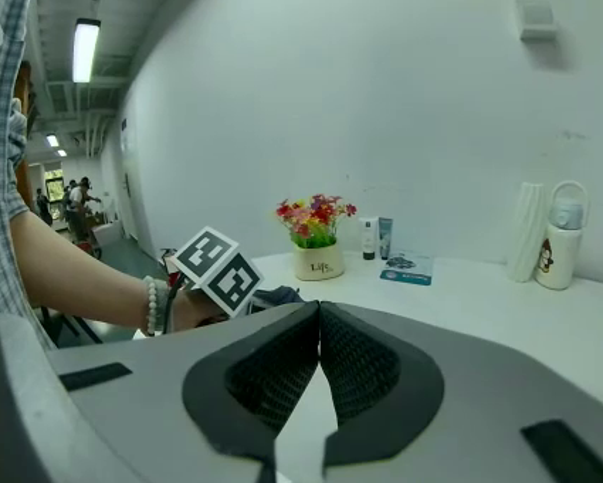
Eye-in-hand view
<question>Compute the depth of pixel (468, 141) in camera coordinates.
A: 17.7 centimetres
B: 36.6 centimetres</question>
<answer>B</answer>
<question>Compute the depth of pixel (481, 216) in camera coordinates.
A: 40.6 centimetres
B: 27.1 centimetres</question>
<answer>A</answer>
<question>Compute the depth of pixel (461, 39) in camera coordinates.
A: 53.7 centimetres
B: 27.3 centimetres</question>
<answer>B</answer>
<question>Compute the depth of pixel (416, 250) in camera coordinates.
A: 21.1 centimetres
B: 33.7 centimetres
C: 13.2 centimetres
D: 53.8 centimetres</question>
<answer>D</answer>
